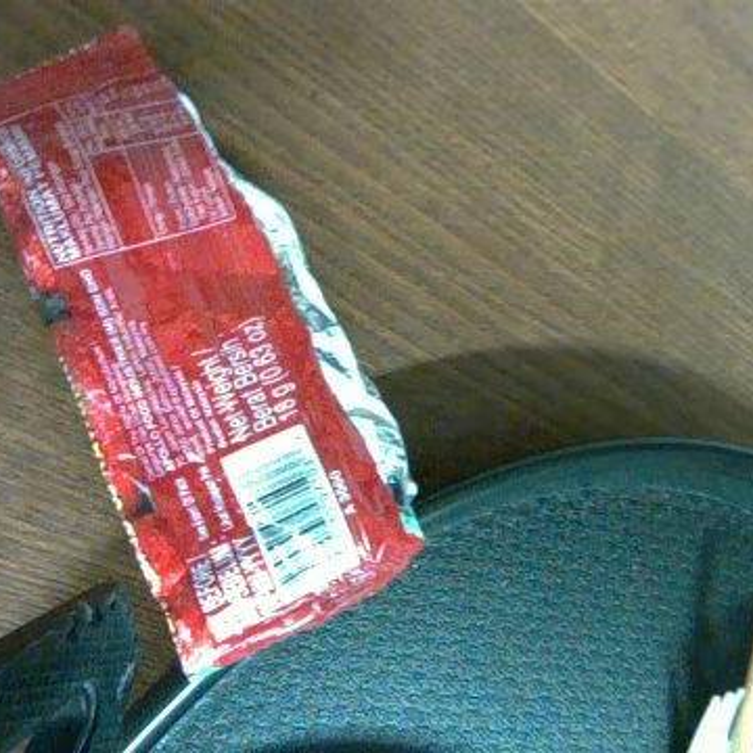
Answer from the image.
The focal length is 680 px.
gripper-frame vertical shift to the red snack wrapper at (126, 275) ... up: 0.032 metres
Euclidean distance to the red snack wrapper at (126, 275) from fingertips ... 0.091 metres
